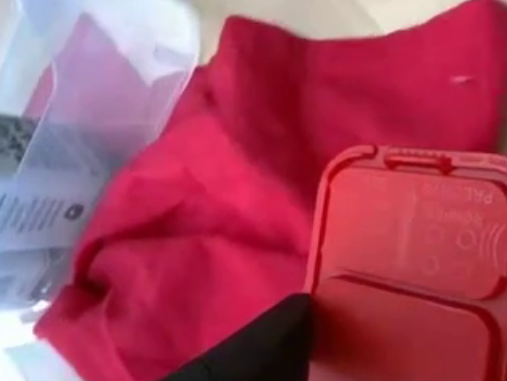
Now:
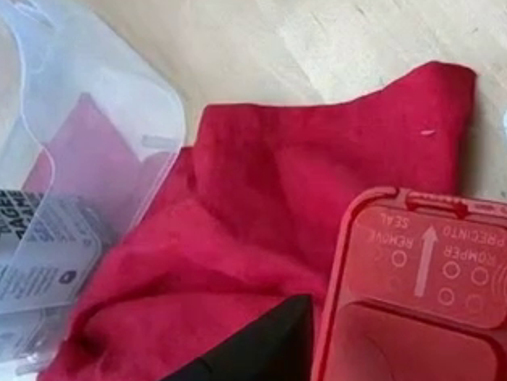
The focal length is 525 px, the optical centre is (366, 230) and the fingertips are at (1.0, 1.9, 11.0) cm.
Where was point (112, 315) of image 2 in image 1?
[117, 255]
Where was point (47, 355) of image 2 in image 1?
[50, 299]
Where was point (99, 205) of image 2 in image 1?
[104, 133]
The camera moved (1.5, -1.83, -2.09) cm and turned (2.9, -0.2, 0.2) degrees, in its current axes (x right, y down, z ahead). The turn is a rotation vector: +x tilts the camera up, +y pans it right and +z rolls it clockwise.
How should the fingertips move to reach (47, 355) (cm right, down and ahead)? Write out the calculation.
Same point in image 1: (50, 299)
Lens distortion: small, but the point shifts too little to triangulate reliably
Depth by eye ≈ 25.9 cm
Right of the camera ≈ -15.9 cm
Down from the camera ≈ 6.3 cm
From the fingertips = (right, down, depth) - fingertips = (-15.9, 6.3, 25.9) - (1.0, 1.9, 11.0) = (-16.9, 4.4, 14.9) cm
Between the fingers? no
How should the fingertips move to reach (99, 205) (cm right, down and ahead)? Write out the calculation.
Same point in image 1: (104, 133)
Lens distortion: small
With the camera's turn undone = (104, 133) rotated by (-2.9, 0.2, -0.2) degrees = (108, 161)
Shift in y = 161 - 205 = -44 px
Pixels from centre = 161 - 230 = -69 px
Depth = (focal length · move down - pixels from centre · move ahead) / shift = (525 · (-1.83) - (-69) · (-2.09)) / (-44) = (-960.75 - 144.21) / (-44) = -1104.96 / (-44) = 25.1 cm
Right of the camera = (x - centre x) · depth / focal length = (99 - 366) · 25.1 / 525 = -12.8 cm
Down from the camera = (y - centre y) · depth / focal length = (205 - 230) · 25.1 / 525 = -1.2 cm
From the fingertips = (right, down, depth) - fingertips = (-12.8, -1.2, 25.1) - (1.0, 1.9, 11.0) = (-13.8, -3.1, 14.1) cm
Between the fingers? no
